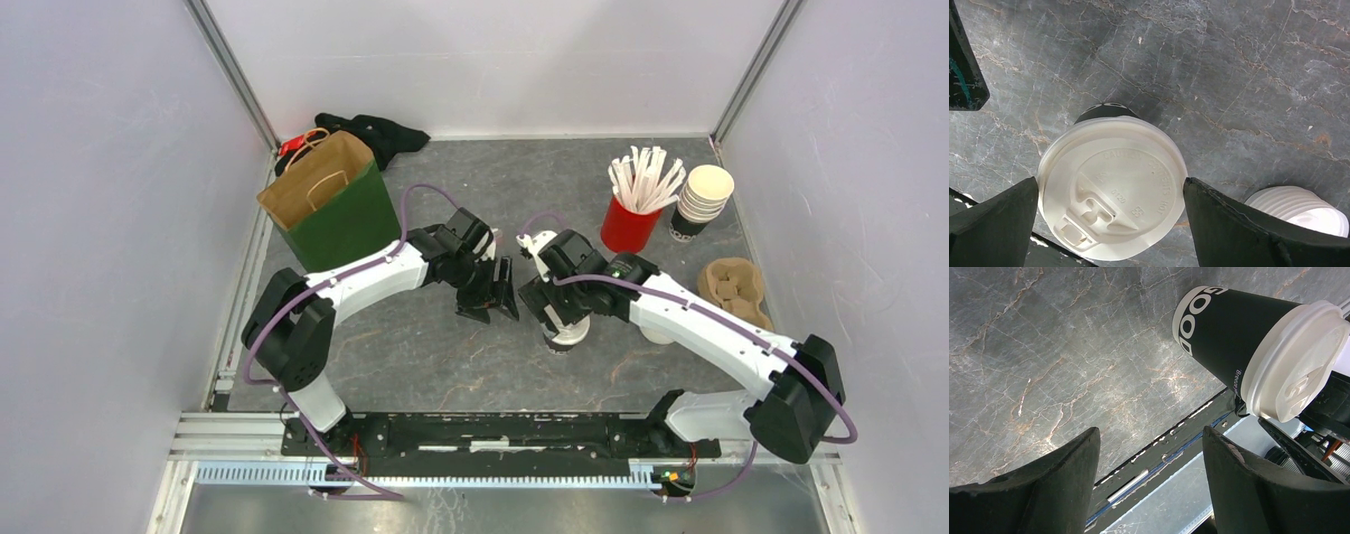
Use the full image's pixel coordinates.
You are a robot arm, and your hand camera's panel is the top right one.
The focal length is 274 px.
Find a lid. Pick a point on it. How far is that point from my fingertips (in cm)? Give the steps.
Where the fingertips would meet: at (1110, 183), depth ≈ 15.0 cm
Lid: at (1111, 189), depth ≈ 14.9 cm
Forward = object depth - fingertip depth = 14.9 - 15.0 = -0.1 cm
Right of the fingertips ≈ 0.1 cm
Down from the fingertips ≈ 0.3 cm
Distance = √(forward² + right² + down²) = √((-0.1)² + 0.1² + 0.3²) = 0.3 cm
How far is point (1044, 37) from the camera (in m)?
0.226
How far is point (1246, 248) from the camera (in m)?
0.080
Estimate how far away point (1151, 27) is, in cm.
22.7
